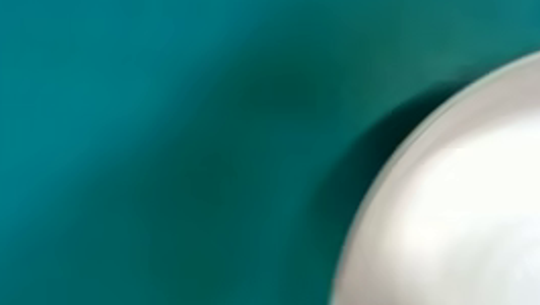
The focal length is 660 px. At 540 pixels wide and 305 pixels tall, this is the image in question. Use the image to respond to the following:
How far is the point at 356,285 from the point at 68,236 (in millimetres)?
81

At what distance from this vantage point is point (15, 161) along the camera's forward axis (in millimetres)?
186

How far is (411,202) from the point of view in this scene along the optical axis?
6.67 inches

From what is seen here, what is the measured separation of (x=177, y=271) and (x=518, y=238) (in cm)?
9.0

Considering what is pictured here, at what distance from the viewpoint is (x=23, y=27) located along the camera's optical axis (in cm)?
18.5

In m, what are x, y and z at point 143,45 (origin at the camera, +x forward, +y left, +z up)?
(0.183, 0.036, 0.030)

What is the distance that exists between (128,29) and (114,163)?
0.124 feet

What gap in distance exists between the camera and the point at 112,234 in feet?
0.60

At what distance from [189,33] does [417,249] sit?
0.275ft

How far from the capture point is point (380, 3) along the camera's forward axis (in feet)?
0.58

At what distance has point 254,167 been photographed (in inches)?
7.12

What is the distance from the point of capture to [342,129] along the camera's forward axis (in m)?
0.18

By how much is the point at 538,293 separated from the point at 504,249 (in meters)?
0.01

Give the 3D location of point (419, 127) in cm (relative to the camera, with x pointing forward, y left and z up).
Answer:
(16.4, -3.7, 0.6)

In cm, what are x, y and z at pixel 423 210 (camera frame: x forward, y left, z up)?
(16.9, -3.9, -1.5)

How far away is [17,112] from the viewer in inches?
7.31

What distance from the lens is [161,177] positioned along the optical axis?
183mm

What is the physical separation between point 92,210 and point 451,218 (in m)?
0.10
